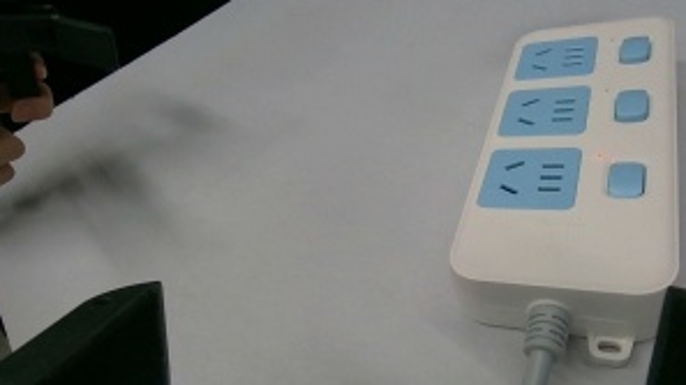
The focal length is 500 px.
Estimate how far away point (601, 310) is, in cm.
15.5
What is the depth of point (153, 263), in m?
0.280
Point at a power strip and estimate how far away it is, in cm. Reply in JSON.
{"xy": [569, 227], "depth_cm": 16.8}
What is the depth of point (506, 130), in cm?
21.1
